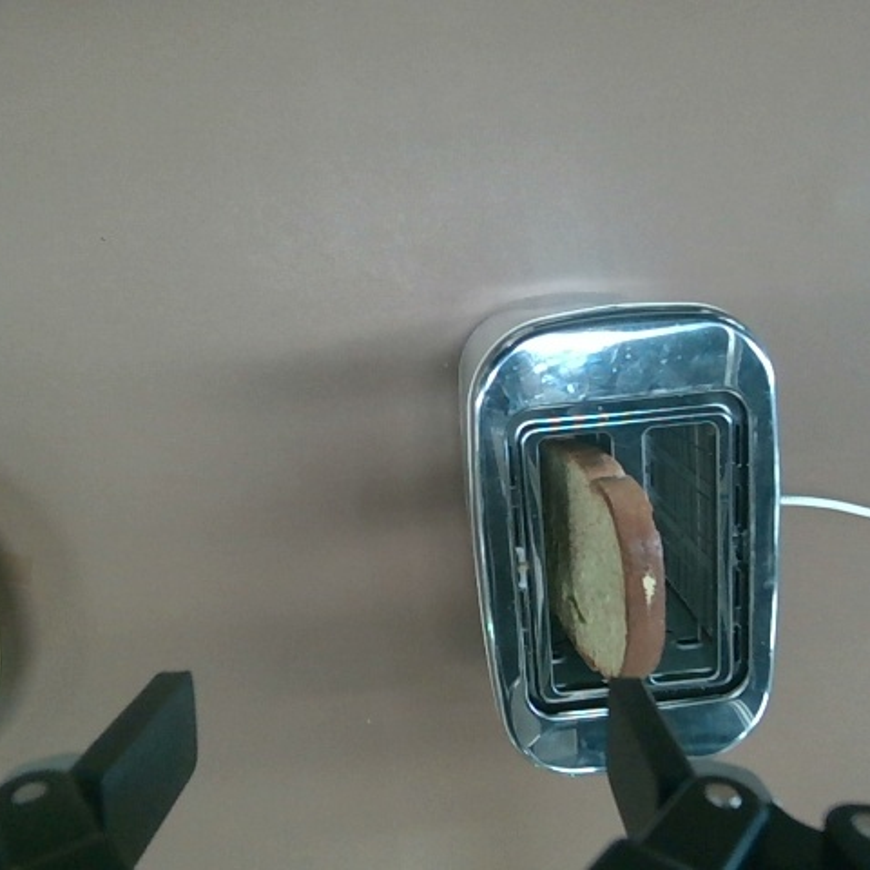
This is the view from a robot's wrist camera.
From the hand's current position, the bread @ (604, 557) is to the right.
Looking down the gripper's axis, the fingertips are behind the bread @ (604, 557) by 0.15 m.
